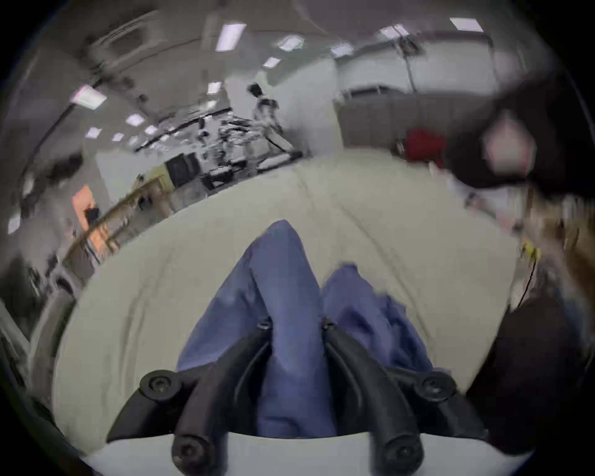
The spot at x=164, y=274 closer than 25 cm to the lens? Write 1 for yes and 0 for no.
0
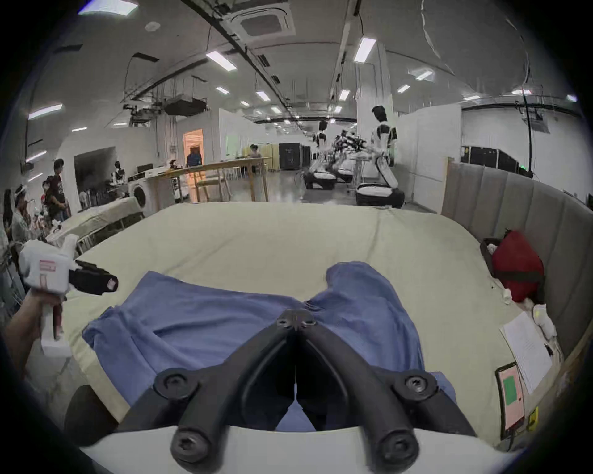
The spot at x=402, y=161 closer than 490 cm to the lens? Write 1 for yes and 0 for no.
1
